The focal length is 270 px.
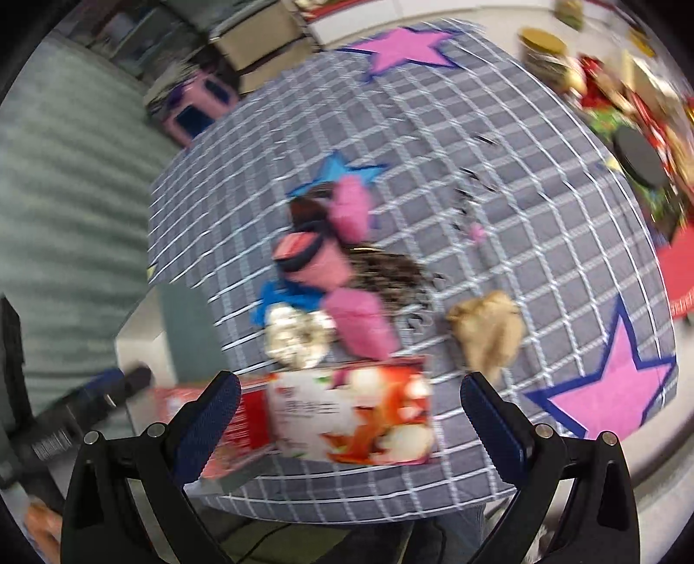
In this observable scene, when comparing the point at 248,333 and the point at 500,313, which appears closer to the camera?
the point at 500,313

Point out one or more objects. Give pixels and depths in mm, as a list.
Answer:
- cream scrunchie (297, 336): 236 mm
- printed packet (356, 417): 203 mm

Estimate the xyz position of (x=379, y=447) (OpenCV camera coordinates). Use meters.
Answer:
(0.024, 0.124, 0.194)

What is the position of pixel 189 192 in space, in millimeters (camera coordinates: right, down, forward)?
(-298, -192, 404)

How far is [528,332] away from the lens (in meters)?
0.22

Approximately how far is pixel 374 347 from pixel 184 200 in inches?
17.30

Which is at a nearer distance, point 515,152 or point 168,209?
point 515,152

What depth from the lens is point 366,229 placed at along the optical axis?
248mm

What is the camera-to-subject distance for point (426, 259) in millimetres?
259

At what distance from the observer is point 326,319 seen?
9.59 inches

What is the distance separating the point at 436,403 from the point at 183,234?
1.519ft

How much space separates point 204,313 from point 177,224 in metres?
0.20

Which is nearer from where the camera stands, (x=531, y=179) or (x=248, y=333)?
(x=531, y=179)

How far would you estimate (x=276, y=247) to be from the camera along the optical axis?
1.062 ft

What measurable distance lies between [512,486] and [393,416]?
0.17 m

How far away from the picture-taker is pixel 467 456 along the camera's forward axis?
21.5 cm

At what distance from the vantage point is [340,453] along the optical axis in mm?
205

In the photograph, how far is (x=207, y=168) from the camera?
1.293 feet
